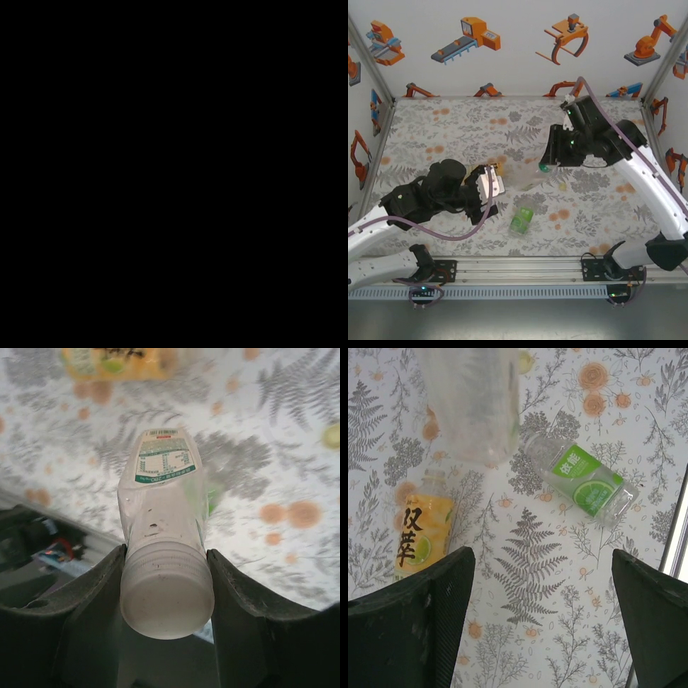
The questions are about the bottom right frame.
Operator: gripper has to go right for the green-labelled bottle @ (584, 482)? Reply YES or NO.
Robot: YES
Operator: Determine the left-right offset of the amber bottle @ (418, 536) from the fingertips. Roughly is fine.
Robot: left: 16 cm
